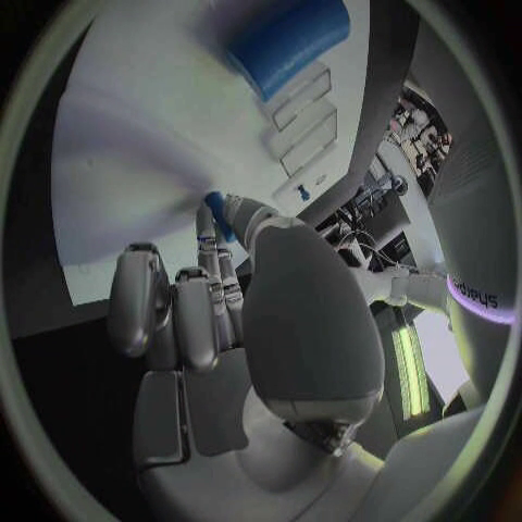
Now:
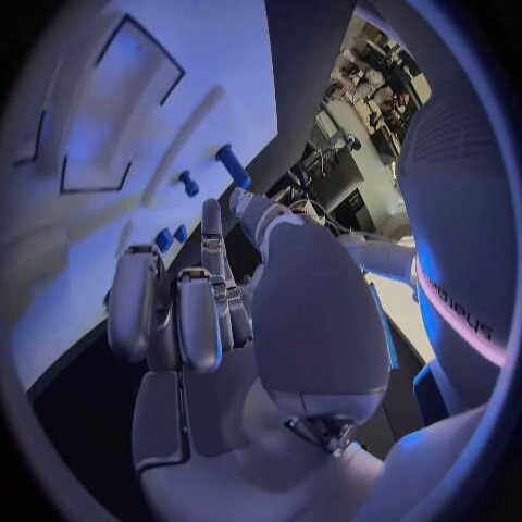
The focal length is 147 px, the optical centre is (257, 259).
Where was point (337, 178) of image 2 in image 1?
[385, 220]
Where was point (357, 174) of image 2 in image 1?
[404, 217]
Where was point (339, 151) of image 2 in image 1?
[387, 192]
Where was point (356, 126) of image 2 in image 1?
[404, 168]
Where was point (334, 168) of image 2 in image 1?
[382, 209]
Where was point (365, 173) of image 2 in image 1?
[412, 217]
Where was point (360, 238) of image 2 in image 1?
[405, 271]
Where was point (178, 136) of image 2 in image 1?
[309, 162]
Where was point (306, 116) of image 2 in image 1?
[365, 162]
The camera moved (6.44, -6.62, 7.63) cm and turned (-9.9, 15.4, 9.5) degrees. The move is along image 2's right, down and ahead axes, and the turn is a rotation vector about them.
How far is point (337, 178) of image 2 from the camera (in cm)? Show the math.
Same point in image 1: (385, 220)
Lens distortion: too large to triangulate
Estimated depth ≈ 122.2 cm
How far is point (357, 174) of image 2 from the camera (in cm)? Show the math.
Same point in image 1: (404, 217)
Lens distortion: too large to triangulate
Estimated depth ≈ 112.9 cm
